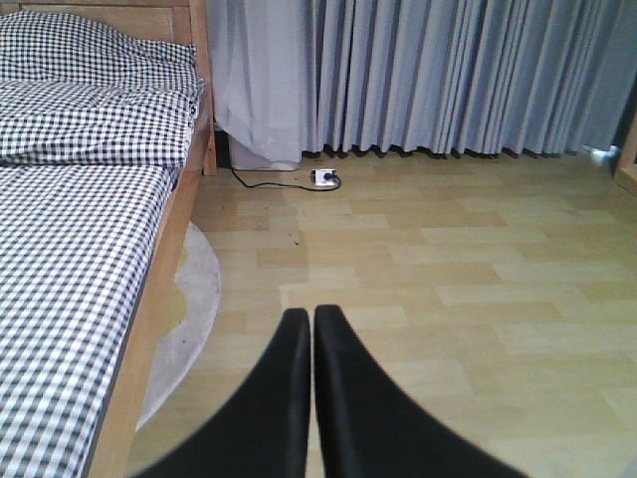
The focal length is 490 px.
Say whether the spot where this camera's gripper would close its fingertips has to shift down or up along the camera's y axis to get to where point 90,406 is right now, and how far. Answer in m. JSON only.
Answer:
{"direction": "down", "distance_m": 0.220}

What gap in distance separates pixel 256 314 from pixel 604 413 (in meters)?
0.951

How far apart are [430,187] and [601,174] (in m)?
0.919

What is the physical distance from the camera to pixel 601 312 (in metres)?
1.574

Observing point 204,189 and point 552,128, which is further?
point 552,128

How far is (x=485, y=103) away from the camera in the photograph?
248.2cm

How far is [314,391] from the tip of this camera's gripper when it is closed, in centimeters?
1.3

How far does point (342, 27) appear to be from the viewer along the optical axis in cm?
225.6

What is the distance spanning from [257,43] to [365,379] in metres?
2.199

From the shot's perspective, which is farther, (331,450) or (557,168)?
(557,168)

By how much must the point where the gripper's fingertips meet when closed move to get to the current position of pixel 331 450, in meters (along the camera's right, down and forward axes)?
(0.004, 0.012, -0.030)

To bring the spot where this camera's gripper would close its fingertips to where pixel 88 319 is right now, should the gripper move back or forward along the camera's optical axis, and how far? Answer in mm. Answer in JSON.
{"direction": "forward", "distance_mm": 639}

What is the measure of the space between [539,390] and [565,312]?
1.253 ft

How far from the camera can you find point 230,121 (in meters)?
2.202

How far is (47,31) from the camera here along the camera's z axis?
1.765 meters

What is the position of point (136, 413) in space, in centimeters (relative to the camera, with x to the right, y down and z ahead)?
(-30.0, 34.4, 87.2)

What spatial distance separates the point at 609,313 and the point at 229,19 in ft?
5.961

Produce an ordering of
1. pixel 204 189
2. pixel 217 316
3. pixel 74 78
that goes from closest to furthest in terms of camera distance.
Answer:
pixel 217 316 → pixel 74 78 → pixel 204 189

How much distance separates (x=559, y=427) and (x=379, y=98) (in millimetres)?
1697

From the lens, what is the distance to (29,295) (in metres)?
0.792

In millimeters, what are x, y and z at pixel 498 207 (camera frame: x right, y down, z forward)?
(830, -46, 2155)

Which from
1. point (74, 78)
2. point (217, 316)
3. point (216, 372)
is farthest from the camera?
point (74, 78)

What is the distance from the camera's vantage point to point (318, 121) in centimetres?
244.7

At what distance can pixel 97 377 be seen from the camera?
691mm

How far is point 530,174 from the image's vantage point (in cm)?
246.6

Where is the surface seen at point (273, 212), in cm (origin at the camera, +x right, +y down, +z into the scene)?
(-14.2, -2.3, 204.3)

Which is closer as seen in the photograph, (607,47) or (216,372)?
(216,372)
